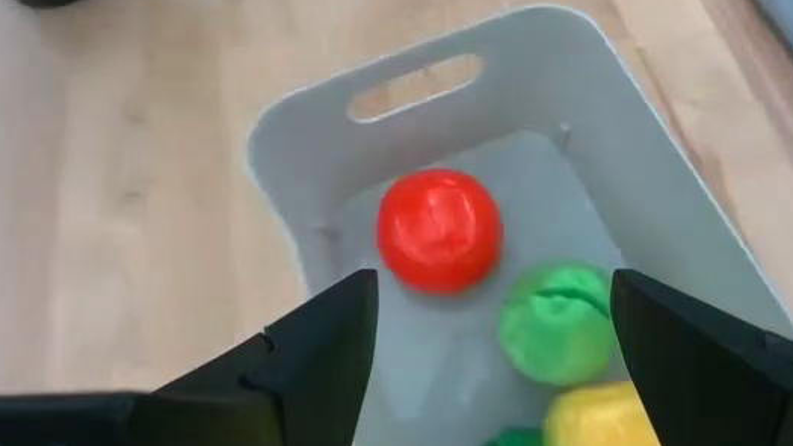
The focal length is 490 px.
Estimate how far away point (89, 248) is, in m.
0.249
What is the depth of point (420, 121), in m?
0.219
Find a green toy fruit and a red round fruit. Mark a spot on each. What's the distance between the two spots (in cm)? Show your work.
Green toy fruit: pixel (558, 334), depth ≈ 16.6 cm
Red round fruit: pixel (440, 219), depth ≈ 19.3 cm
Difference in the image plane ≈ 5.6 cm
Depth difference = 19.3 − 16.6 = 2.7 cm
Total distance = √(difference in the image plane² + depth difference²) = √(5.6² + 2.7²) = 6.2 cm
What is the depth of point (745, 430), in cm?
6.6
